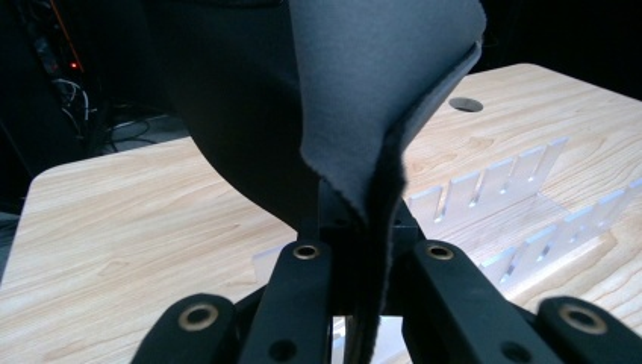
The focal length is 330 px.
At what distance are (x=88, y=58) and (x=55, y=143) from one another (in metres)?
0.532

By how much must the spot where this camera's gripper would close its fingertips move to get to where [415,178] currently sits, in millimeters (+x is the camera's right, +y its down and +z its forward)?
(92, -12, 241)

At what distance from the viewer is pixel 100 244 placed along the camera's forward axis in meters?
0.277

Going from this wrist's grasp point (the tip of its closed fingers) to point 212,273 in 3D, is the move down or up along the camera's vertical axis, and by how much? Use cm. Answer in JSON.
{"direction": "down", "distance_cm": 6.5}

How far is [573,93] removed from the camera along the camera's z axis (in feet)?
1.715

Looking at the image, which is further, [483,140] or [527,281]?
[483,140]

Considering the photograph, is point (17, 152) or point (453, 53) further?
point (17, 152)

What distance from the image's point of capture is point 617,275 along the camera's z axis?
0.846ft

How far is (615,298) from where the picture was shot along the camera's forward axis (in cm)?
24.3

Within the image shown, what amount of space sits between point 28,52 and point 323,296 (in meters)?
1.465

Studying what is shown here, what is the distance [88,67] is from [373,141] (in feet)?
6.092

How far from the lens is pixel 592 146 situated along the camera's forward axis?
402 mm

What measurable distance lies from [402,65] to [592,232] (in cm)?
29.5

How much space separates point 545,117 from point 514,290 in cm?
32.3

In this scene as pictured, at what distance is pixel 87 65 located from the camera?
1478 mm

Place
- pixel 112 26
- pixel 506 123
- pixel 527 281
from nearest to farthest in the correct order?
pixel 527 281 < pixel 506 123 < pixel 112 26

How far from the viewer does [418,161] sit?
1.236 ft

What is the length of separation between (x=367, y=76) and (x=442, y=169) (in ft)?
1.072

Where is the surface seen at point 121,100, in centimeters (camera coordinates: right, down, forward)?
(-99.2, -41.0, 160.4)

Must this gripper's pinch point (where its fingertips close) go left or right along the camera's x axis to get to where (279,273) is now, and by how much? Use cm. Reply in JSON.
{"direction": "left", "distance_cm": 1.8}

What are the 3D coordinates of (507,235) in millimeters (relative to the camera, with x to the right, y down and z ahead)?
(165, 46, 288)

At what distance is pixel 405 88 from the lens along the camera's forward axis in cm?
6.9

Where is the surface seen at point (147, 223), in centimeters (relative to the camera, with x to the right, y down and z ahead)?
(-16.0, 3.6, 29.7)

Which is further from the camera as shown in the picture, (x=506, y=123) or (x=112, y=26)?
(x=112, y=26)

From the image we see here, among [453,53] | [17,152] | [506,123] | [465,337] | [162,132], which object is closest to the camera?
[465,337]

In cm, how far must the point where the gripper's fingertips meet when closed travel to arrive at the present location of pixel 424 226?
16.9

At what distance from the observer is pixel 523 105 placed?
0.488 meters
